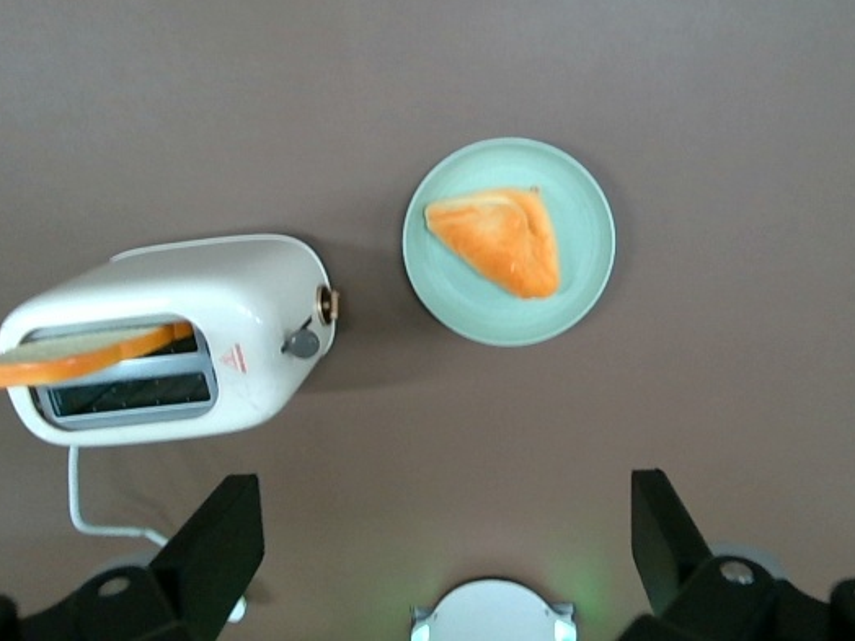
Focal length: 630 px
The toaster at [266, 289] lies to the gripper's left.
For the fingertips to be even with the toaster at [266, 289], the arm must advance 34.1 centimetres.
